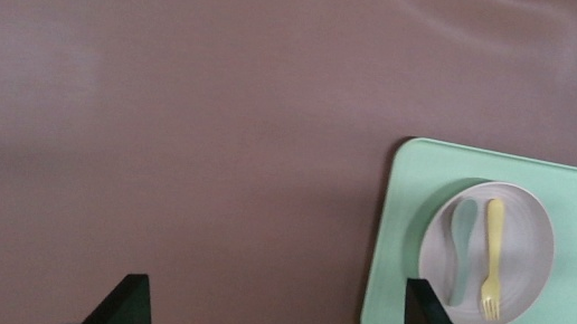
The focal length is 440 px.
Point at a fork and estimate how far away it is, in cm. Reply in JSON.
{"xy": [497, 209], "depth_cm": 54.7}
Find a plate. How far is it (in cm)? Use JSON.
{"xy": [529, 243], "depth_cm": 56.8}
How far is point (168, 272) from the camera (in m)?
0.48
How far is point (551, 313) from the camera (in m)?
0.60
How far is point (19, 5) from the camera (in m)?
0.42
